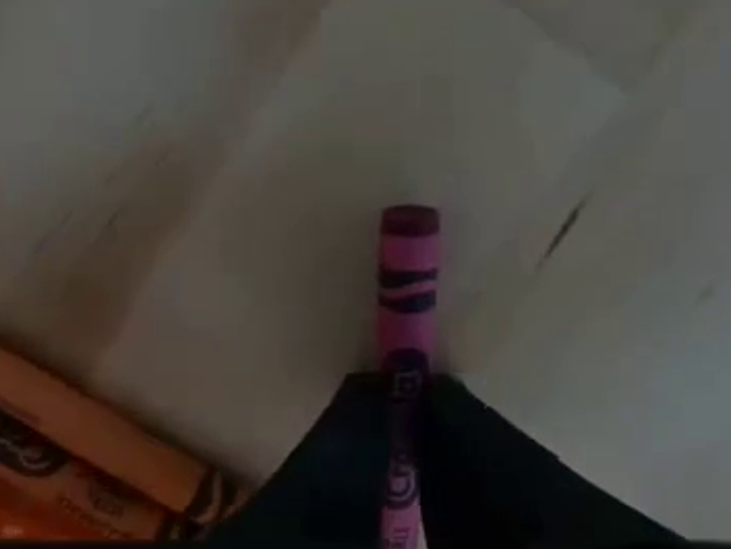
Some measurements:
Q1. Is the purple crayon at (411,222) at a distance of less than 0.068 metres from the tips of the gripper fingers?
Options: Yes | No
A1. Yes

